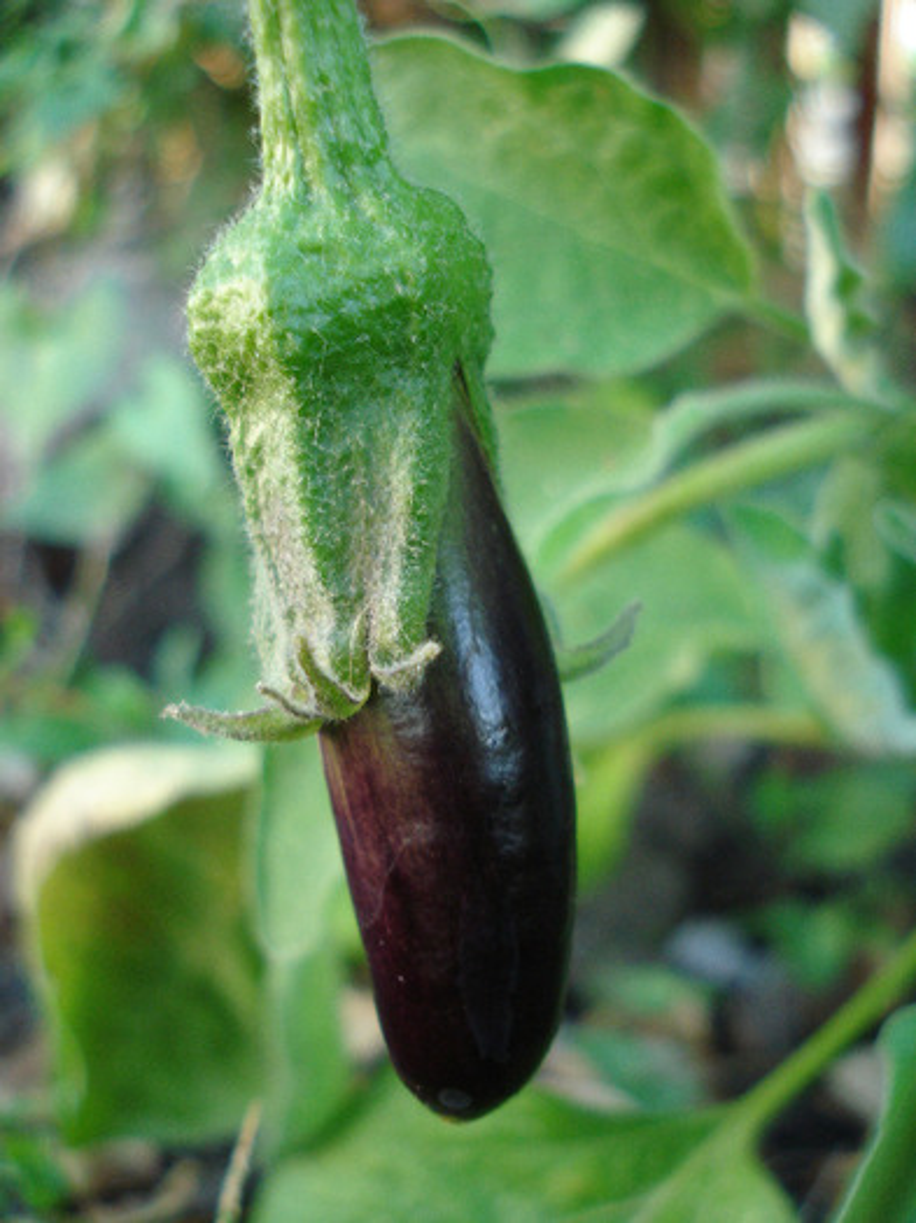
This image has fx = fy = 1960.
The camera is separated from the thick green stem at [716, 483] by 0.310 m.
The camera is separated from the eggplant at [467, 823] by 0.215 m.
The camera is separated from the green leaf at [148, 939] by 0.375 m.
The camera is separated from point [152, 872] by 0.373 m.
